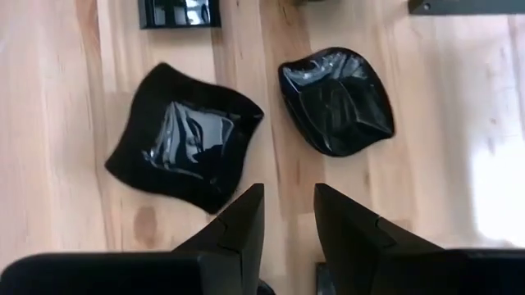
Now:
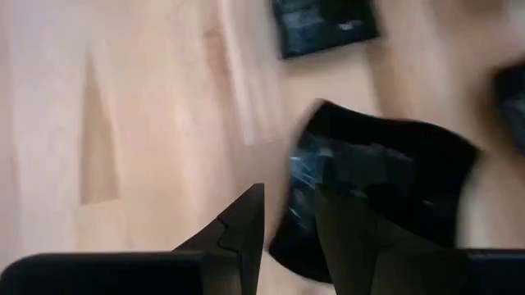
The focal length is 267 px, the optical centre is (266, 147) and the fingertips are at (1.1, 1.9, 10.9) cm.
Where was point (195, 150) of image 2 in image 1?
[57, 91]
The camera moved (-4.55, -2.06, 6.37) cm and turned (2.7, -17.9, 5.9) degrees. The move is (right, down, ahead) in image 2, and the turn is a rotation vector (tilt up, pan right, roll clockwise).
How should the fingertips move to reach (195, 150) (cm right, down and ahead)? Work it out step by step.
Match in image 1: (57, 91)
Lens distortion: small, but the shift is too small to rely on once the turn is undone
Depth by eye ~ 17.8 cm
Right of the camera = (x - centre x) * depth / focal length = (195 - 266) * 17.8 / 267 = -4.7 cm
Down from the camera = (y - centre y) * depth / focal length = (150 - 147) * 17.8 / 267 = 0.2 cm
From the fingertips = (right, down, depth) - fingertips = (-4.7, 0.2, 17.8) - (1.1, 1.9, 10.9) = (-5.8, -1.7, 6.9) cm
Is that point where the fingertips would close? no
